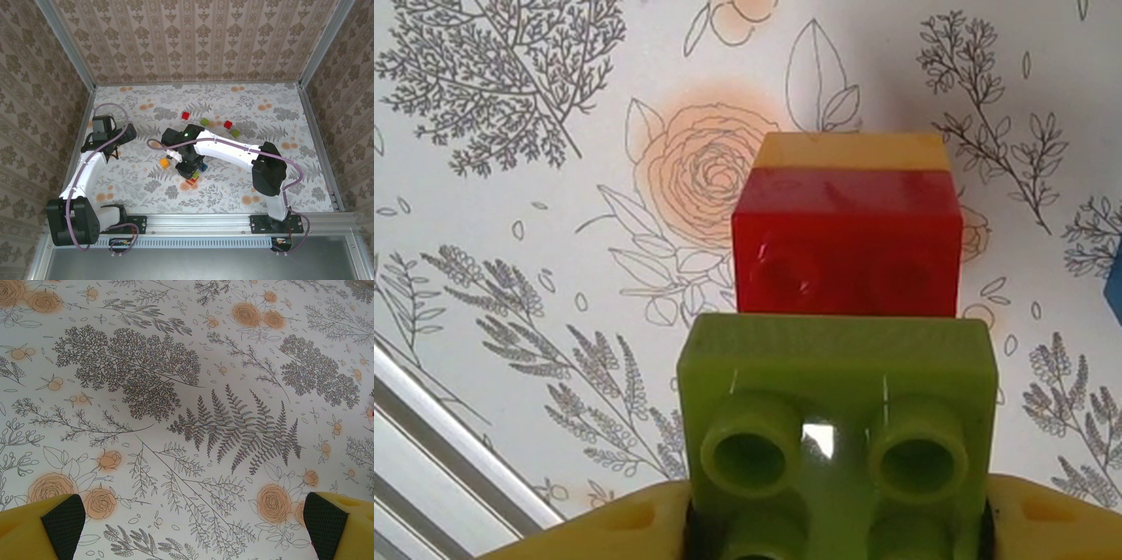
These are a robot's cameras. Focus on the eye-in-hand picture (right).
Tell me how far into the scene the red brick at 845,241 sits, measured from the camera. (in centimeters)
Maybe 10.2 centimeters.
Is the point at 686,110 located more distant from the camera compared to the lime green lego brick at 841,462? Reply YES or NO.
YES
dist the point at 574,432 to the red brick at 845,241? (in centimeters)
Roughly 14.9 centimeters.
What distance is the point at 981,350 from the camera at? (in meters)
I'd estimate 0.073 meters.
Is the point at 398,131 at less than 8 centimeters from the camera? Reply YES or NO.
NO
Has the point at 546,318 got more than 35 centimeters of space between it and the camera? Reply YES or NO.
NO
